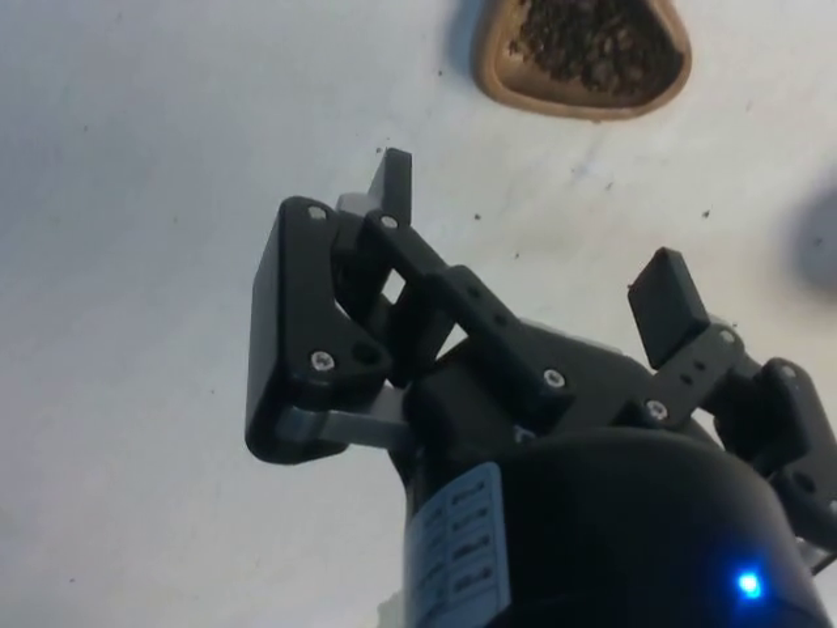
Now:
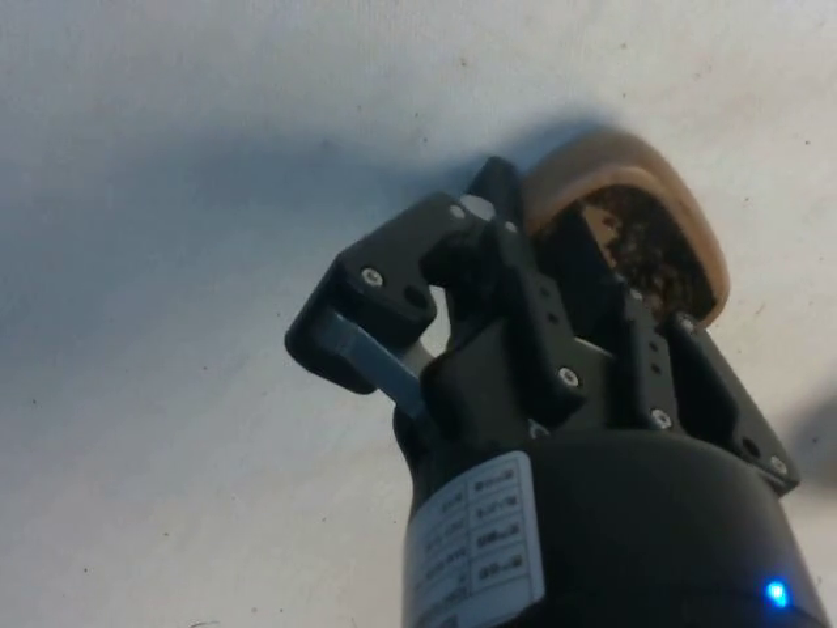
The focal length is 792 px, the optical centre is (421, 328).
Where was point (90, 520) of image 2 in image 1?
[217, 339]
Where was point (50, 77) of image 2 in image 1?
out of view
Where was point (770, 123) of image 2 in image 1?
out of view
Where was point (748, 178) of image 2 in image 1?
out of view
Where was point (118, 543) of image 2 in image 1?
[238, 363]
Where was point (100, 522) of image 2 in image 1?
[224, 341]
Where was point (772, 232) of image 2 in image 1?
[746, 30]
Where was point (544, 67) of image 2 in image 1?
out of view
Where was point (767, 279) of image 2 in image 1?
[749, 76]
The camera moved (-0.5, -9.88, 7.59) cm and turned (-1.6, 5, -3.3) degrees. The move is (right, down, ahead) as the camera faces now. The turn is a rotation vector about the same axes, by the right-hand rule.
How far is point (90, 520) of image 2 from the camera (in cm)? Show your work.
Match in image 1: (217, 339)
Lens distortion: small
Without the rotation = (217, 339) rotated by (1.6, -5, 3.3) degrees = (142, 303)
Parallax in y = 303 − 520 = -217 px
Pixels from centre = 303 − 328 = -25 px
Depth = (focal length × move down − pixels from centre × move ahead) / parallax = (792 × (-9.88) − (-25) × 7.59) / (-217) = (-7824.96 − (-189.75)) / (-217) = -7635.21 / (-217) = 35.2 cm
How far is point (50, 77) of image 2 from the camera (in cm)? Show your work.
Match in image 1: out of view, so can't triangulate
Estimated depth ≈ 21.9 cm
